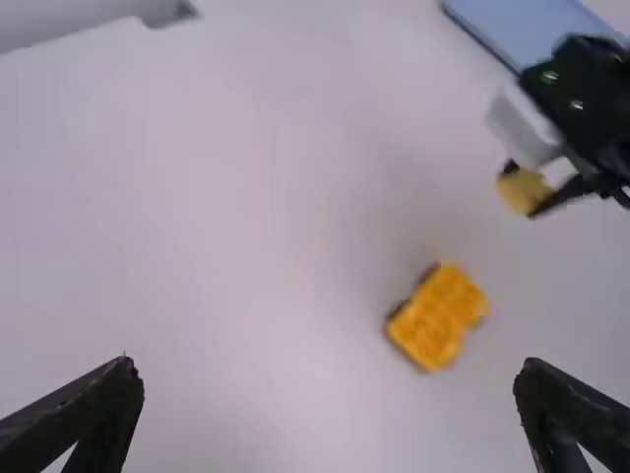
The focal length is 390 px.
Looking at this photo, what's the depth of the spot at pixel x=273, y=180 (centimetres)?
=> around 37.0 centimetres
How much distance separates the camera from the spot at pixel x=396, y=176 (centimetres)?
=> around 40.8 centimetres
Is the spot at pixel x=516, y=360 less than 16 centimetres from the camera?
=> no
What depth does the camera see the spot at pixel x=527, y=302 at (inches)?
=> around 15.0 inches
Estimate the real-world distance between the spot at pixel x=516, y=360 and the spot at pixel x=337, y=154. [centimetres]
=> around 26.3 centimetres
